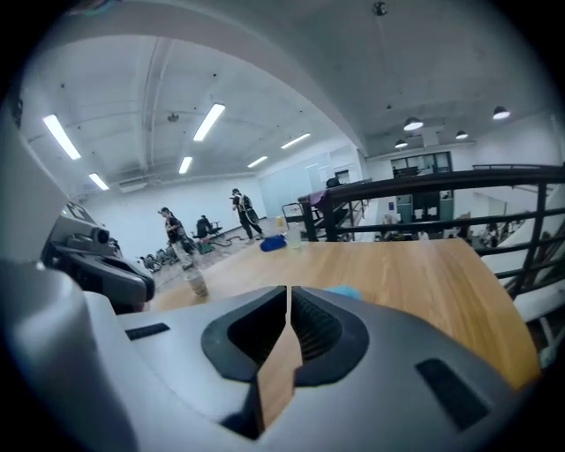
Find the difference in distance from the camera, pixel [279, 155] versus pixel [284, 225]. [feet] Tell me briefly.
About 3.4 feet further away.
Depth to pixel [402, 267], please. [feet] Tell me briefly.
About 1.1 feet.
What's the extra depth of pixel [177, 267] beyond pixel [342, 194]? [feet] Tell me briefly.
Roughly 7.1 feet.
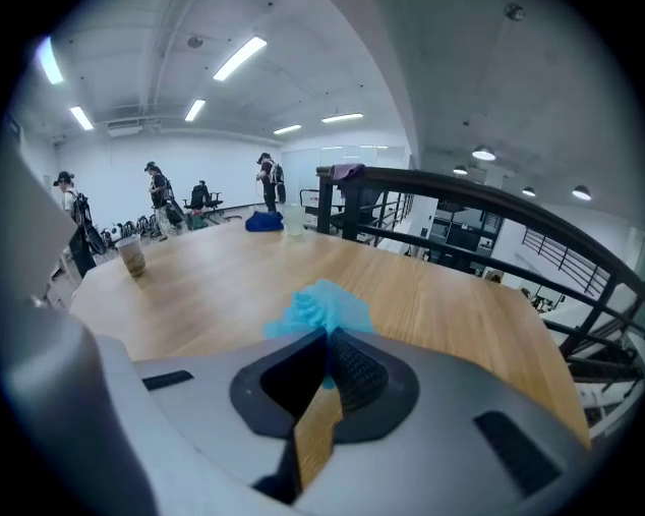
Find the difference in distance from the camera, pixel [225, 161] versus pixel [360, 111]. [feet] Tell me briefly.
About 2.8 feet further away.
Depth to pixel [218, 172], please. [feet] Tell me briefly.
About 14.8 feet.
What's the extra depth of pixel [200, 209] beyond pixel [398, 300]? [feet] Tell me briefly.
Roughly 12.9 feet.
